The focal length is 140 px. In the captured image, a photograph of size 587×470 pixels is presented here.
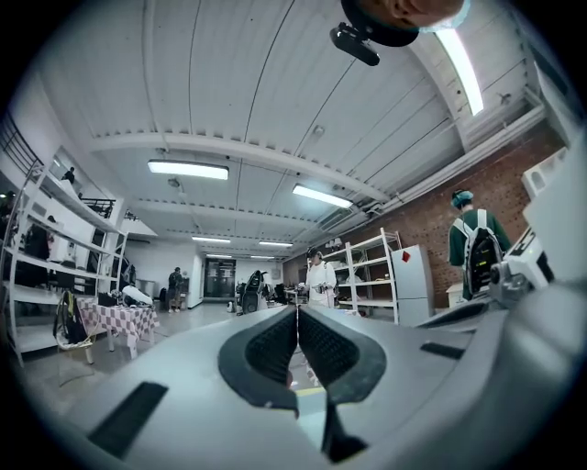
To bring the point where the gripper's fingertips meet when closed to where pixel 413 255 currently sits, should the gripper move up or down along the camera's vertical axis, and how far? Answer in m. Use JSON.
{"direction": "down", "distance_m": 0.309}

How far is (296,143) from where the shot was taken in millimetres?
1759

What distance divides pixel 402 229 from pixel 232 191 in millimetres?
3830

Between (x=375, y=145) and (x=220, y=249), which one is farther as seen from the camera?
(x=220, y=249)

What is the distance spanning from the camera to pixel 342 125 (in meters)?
1.473

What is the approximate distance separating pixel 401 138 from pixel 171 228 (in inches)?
260.81

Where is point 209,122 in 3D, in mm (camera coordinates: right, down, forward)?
(-1065, -1404, 1287)

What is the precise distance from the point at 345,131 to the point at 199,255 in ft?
21.121

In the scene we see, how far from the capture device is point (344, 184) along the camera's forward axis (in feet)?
7.703

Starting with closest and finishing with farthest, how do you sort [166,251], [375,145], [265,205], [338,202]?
[375,145]
[338,202]
[265,205]
[166,251]

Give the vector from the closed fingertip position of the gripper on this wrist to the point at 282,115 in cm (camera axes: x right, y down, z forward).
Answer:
(-14.8, -148.0, 123.9)

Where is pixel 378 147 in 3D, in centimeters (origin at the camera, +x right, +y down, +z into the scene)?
(129.7, -135.6, 174.8)

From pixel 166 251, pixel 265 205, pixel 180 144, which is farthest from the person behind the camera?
pixel 166 251

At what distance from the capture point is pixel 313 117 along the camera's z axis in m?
1.391

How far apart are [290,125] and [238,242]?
4618mm

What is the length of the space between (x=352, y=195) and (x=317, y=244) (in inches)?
115.51

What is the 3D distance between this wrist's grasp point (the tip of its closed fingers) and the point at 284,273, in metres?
6.251

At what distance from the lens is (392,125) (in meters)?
1.358

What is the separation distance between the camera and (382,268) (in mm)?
3087

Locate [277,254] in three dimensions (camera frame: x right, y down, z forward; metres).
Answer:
(-0.727, 0.851, 5.754)

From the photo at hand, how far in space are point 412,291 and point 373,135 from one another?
101.51 inches

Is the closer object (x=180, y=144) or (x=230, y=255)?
(x=180, y=144)

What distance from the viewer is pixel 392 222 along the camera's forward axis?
294.2 cm

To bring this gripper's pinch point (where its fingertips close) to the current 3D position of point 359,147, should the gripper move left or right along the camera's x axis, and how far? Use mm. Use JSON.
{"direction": "right", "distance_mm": 984}

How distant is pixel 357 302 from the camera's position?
9.656 ft

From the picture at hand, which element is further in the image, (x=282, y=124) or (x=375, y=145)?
(x=375, y=145)

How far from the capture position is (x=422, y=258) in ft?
6.006
